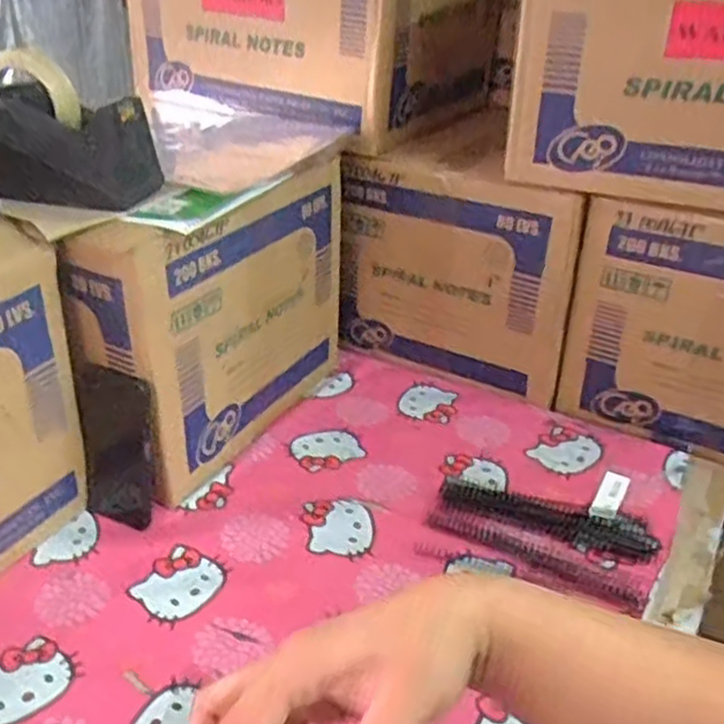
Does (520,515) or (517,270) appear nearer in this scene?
(520,515)

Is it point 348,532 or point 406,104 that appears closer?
point 348,532

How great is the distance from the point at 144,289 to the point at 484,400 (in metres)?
0.480

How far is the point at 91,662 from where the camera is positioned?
0.631 metres

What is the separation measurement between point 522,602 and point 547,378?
0.610 metres

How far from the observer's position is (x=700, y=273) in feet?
2.662

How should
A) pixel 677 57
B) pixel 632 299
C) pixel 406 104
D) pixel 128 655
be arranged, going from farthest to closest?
pixel 406 104, pixel 632 299, pixel 677 57, pixel 128 655

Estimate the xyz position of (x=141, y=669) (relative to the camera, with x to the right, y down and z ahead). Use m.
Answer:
(-0.183, 0.254, 0.629)

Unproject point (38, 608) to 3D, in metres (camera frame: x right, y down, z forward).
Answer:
(-0.289, 0.220, 0.673)

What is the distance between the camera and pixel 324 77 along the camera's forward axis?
89.8cm

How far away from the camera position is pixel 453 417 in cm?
94.6

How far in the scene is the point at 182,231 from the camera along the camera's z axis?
675mm

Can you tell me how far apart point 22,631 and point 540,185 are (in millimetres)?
673

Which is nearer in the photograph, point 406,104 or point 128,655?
point 128,655

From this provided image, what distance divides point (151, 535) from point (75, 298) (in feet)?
0.808

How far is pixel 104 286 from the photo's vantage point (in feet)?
2.211

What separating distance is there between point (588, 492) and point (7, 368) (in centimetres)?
58.2

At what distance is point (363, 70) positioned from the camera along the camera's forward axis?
0.868m

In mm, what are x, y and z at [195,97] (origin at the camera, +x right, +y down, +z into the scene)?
(-225, -357, 1010)

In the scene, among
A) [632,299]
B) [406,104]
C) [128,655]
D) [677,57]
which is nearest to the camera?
[128,655]

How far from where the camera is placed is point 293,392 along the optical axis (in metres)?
0.976

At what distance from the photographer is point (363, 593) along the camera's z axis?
2.331 ft

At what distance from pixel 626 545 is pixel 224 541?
1.287ft
